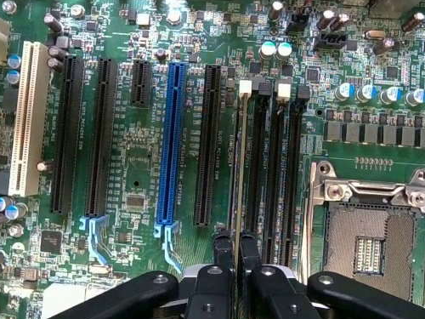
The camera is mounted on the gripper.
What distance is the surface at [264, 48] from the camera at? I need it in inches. 7.3in.
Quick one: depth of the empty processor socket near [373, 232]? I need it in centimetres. 19.0cm.
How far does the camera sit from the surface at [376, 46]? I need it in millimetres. 191mm.
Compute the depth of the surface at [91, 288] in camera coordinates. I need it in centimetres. 19.1cm.
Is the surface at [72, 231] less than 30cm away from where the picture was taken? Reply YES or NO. YES.
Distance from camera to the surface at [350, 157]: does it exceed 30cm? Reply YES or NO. NO.
